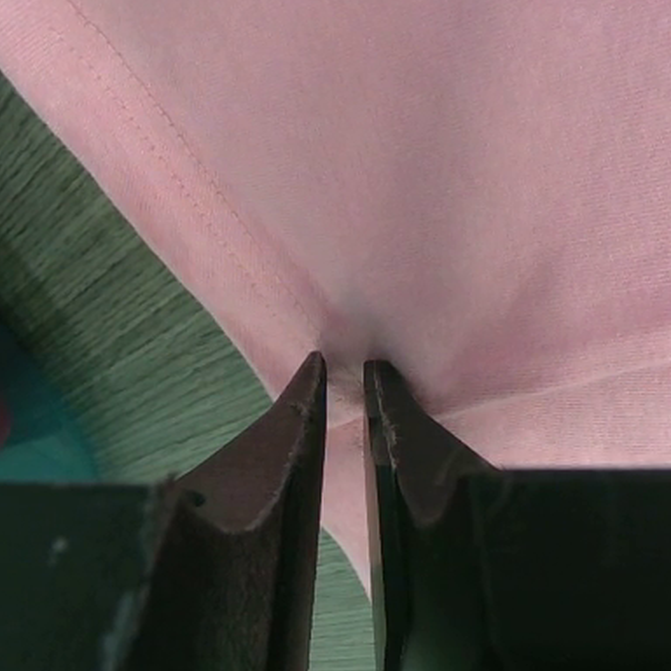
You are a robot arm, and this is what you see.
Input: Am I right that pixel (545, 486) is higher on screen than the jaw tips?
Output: nope
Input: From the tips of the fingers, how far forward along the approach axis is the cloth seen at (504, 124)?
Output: approximately 0.6 inches
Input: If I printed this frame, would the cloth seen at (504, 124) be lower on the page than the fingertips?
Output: nope
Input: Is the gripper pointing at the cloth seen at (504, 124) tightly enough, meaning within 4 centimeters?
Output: nope
